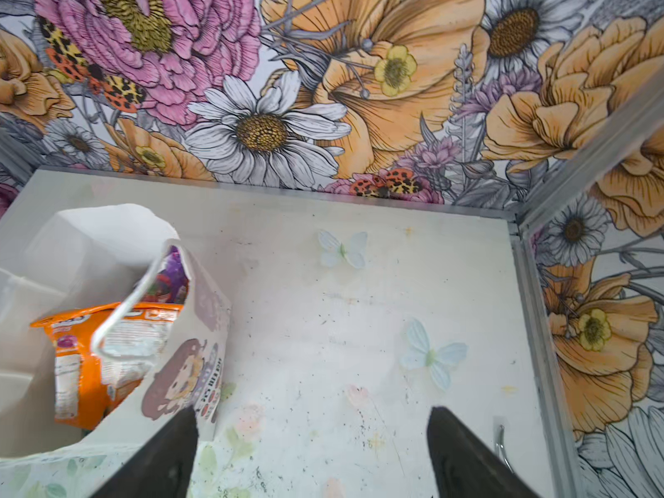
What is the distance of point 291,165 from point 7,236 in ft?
2.07

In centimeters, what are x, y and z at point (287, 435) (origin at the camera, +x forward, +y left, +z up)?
(40.9, 6.9, -26.7)

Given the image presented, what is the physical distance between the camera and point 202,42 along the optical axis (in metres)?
0.42

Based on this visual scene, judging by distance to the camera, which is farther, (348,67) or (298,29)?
(348,67)

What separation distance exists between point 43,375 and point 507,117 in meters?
0.67

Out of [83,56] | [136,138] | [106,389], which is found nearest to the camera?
[106,389]

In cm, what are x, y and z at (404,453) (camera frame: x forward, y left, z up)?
(40.7, -10.5, -28.5)

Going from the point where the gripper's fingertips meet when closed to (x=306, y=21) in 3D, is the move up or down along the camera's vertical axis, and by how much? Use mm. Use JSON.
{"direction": "up", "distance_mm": 338}

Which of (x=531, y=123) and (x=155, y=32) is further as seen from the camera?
(x=531, y=123)

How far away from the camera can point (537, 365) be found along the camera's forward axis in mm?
488

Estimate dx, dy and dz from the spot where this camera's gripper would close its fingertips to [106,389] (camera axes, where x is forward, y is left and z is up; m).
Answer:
(0.147, 0.203, -0.066)

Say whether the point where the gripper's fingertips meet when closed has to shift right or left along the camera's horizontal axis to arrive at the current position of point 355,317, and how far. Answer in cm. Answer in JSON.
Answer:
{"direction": "right", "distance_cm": 4.8}

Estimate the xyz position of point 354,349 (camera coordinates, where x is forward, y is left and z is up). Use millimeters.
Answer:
(475, -36, -163)

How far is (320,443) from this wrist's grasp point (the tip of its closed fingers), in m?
0.39

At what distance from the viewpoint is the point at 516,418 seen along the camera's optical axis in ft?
1.45

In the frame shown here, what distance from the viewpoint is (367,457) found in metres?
0.40

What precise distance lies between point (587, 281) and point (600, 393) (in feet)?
0.54

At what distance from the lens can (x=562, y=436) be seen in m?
0.46

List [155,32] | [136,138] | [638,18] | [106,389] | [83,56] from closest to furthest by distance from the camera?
[106,389], [638,18], [155,32], [83,56], [136,138]

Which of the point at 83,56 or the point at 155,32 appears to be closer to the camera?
the point at 155,32

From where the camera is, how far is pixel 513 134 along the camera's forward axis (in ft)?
1.63

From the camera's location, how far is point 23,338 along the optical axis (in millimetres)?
231

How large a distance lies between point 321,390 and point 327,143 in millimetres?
414

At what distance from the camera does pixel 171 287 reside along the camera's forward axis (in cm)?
31.9

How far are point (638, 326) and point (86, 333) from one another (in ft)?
2.18

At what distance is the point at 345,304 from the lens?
51.2cm

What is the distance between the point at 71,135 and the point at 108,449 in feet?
2.18
